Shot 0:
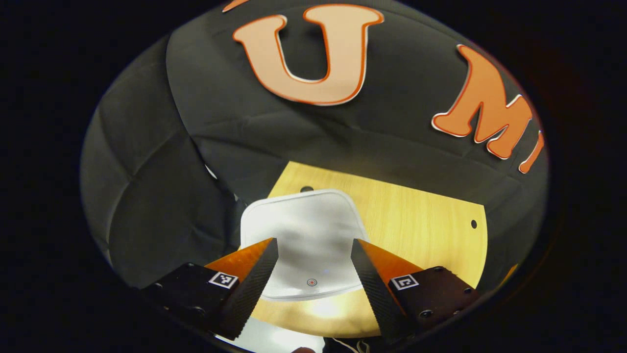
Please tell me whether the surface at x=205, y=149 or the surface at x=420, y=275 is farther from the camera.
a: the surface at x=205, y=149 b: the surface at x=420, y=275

a

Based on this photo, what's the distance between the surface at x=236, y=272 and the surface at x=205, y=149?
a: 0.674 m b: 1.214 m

a

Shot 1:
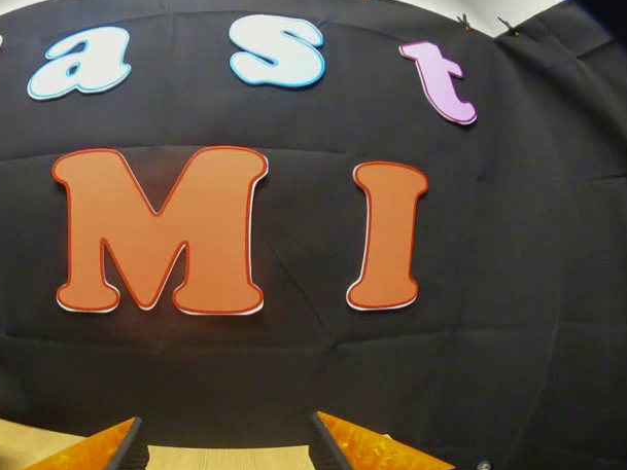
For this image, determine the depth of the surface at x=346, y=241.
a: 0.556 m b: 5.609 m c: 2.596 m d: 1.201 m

a

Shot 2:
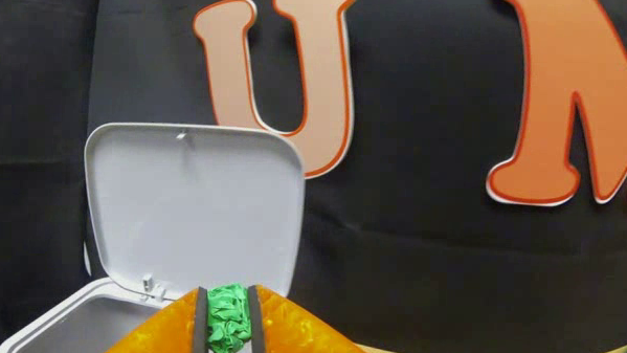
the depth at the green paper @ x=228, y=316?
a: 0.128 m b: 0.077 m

a

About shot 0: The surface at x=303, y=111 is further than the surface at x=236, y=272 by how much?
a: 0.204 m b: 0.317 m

b

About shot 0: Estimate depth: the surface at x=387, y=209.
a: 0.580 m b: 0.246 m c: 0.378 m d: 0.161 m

a

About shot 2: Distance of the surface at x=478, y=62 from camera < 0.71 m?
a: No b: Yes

b

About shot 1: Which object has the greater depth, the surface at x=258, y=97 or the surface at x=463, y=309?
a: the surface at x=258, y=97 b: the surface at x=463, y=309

b

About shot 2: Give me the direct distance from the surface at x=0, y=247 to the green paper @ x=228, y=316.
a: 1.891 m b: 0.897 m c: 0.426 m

b

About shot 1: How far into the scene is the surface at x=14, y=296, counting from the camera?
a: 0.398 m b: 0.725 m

a

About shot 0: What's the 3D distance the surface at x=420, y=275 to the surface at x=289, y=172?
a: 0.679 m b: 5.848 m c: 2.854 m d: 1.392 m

a

